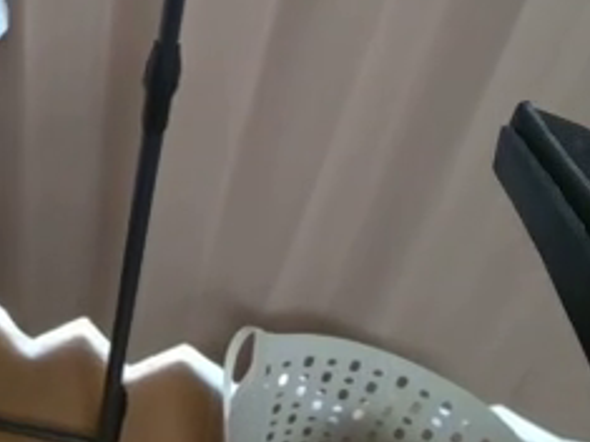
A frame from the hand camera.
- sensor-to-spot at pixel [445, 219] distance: 4.0 feet.
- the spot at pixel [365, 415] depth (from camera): 4.3 feet.
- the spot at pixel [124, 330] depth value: 3.2 feet.
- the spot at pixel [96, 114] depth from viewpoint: 3.7 feet.
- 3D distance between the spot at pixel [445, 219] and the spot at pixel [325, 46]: 1.1 feet.
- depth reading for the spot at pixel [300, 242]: 4.1 feet.
